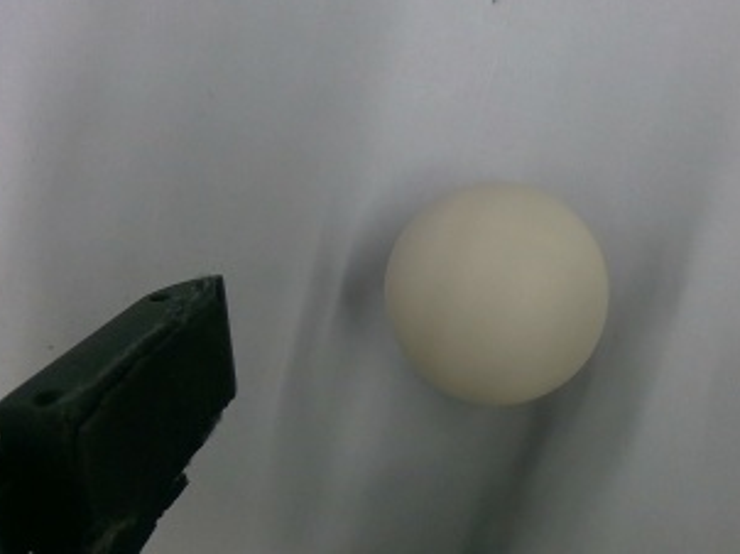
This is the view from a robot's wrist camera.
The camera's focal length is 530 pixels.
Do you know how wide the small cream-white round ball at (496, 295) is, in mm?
36
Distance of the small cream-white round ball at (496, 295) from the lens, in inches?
3.1
